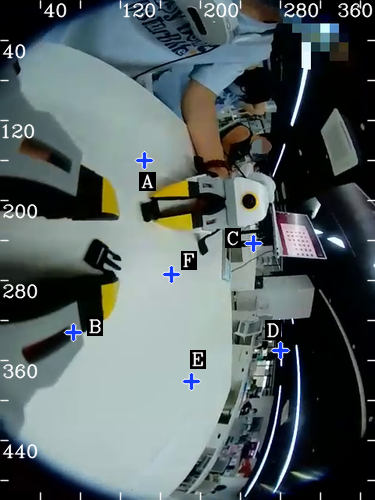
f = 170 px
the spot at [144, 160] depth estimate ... 16.7 cm.
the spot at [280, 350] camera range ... 416.8 cm.
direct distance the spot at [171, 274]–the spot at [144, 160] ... 14.7 cm.
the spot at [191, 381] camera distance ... 24.4 cm.
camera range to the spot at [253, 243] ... 80.5 cm.
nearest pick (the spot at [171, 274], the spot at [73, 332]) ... The spot at [73, 332].
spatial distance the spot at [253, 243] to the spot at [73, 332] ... 85.0 cm.
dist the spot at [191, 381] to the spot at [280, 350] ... 594.4 cm.
